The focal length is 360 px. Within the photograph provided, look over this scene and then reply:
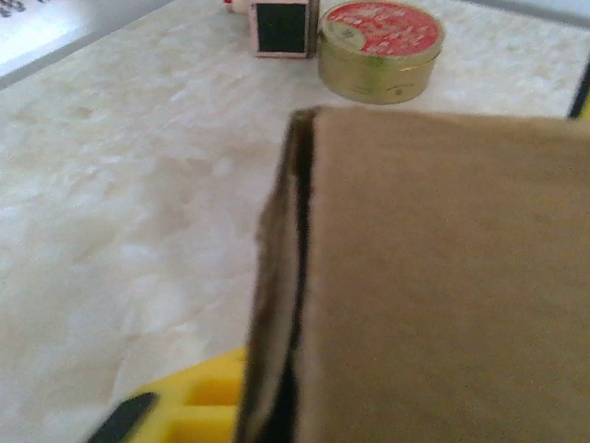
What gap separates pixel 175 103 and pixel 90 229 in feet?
0.416

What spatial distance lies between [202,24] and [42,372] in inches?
13.49

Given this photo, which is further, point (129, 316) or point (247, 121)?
point (247, 121)

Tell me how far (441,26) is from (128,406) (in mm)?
328

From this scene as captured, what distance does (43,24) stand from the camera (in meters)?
0.328

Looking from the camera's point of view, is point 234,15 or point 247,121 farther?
point 234,15

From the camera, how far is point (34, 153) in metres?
0.253

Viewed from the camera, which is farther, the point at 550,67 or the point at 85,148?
the point at 550,67

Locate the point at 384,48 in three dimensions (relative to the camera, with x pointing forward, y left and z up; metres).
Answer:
(0.267, -0.071, 0.130)

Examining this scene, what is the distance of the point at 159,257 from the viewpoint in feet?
0.665

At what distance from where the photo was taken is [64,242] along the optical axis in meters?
0.208

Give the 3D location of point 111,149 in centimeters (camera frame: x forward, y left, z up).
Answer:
(25.6, 12.6, 5.4)

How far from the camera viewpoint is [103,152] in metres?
0.254

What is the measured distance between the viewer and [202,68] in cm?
31.9

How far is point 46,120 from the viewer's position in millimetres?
275

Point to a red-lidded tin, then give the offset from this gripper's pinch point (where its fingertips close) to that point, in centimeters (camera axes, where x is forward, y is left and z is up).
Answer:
[380, 48], offset (17.3, -6.7, 16.4)

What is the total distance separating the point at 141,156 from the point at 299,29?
16.9 centimetres

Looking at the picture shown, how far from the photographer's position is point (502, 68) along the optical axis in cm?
32.3
